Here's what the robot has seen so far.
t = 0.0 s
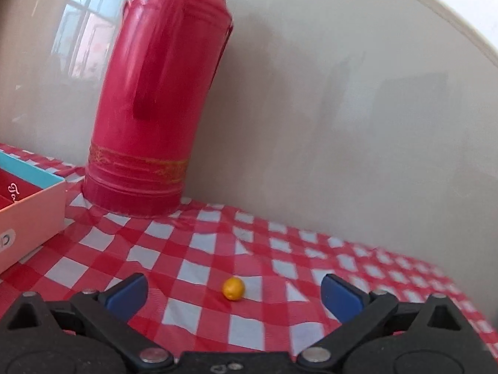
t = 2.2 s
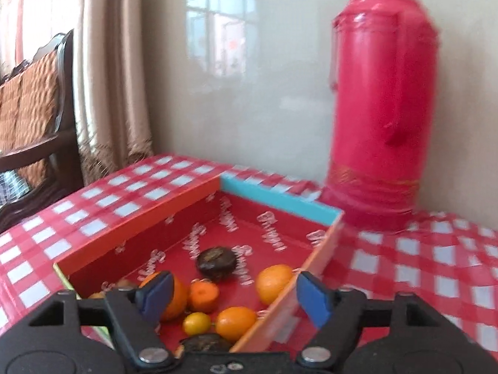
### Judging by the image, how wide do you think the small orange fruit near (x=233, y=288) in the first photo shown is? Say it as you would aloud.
two centimetres

